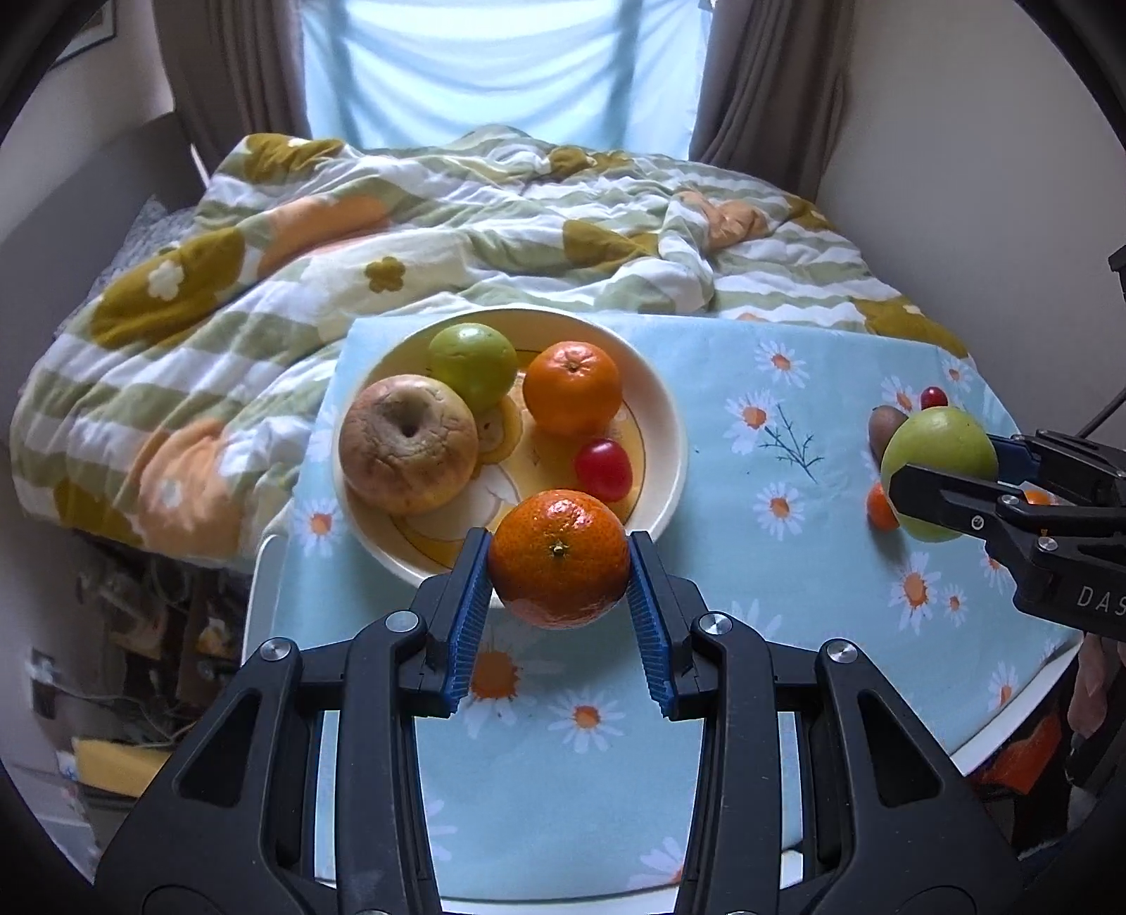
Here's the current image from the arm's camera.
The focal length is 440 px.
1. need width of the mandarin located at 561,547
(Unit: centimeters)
roughly 3.5 centimeters
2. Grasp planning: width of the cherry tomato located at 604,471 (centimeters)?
2.9 centimeters or so.
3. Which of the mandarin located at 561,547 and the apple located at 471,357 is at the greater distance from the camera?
the apple
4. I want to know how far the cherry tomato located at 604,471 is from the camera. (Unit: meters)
Estimated at 0.228 meters.
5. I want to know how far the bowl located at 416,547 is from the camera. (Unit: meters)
Approximately 0.216 meters.
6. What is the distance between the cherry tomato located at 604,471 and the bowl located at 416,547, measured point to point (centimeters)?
Best guess: 10.8 centimeters.
